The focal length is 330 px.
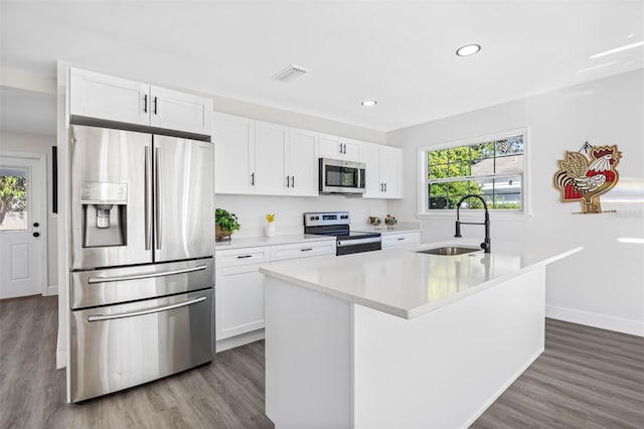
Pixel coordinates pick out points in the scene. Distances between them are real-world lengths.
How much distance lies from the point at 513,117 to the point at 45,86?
4.84 meters

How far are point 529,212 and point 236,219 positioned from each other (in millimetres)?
3312

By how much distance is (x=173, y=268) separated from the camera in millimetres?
2469

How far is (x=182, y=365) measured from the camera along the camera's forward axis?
2510mm

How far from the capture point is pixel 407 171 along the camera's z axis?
5.13m

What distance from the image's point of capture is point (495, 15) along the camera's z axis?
2.17 m

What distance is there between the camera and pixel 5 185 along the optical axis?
4.73m

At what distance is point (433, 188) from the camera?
4.93 metres

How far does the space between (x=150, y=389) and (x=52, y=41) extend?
262cm

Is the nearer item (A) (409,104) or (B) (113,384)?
(B) (113,384)

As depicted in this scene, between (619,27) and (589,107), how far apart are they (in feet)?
3.91

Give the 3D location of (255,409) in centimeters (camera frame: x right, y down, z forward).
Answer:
(-42, 121, 207)

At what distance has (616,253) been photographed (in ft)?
10.6

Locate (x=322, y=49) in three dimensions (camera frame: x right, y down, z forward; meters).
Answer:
(0.00, -1.29, 2.60)

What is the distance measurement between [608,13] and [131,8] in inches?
121

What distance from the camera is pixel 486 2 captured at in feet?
6.69

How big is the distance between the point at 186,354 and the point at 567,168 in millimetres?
4061

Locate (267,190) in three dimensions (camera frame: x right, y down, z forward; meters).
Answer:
(-0.59, -0.26, 3.59)

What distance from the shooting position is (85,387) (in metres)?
2.14

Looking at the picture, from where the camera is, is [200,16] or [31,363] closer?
[200,16]

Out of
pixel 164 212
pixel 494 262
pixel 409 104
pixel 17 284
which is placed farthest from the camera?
pixel 17 284

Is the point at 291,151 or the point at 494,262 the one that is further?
the point at 291,151

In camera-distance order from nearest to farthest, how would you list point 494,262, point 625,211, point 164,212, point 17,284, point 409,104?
point 494,262
point 164,212
point 625,211
point 409,104
point 17,284
